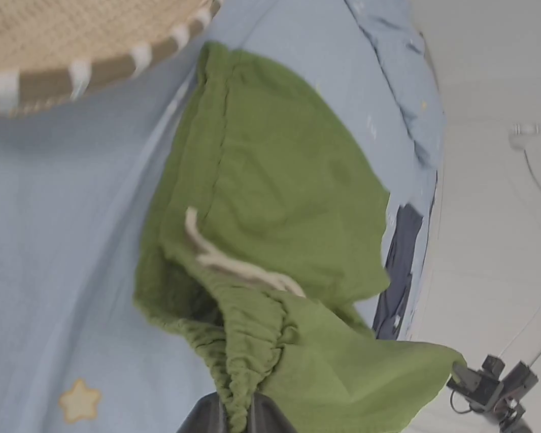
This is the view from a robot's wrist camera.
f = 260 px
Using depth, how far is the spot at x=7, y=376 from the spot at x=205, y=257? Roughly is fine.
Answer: 16 centimetres.
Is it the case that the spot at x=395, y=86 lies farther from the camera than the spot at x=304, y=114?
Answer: Yes.
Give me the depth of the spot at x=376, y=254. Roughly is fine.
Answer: 49 centimetres.
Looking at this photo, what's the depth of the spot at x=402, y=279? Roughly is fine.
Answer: 70 centimetres.
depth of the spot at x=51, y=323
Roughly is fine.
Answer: 12 centimetres.
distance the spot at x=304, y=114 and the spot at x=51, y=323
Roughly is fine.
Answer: 31 centimetres.
